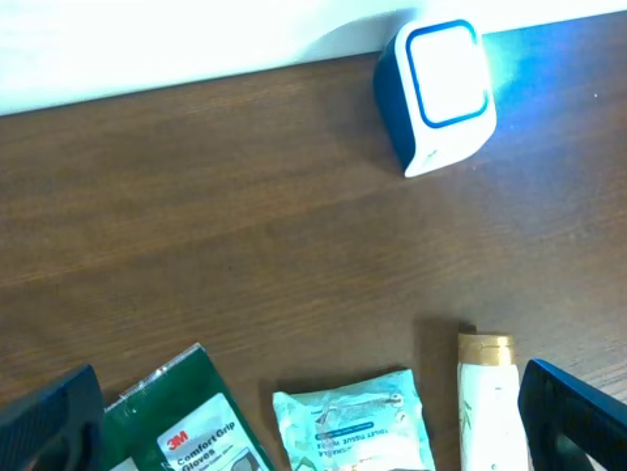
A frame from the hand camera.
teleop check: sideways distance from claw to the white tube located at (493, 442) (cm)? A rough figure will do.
15 centimeters right
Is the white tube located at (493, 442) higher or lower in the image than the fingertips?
lower
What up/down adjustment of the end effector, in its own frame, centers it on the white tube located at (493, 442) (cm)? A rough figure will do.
24 centimeters down
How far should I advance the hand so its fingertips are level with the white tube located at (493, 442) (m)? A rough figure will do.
0.17 meters
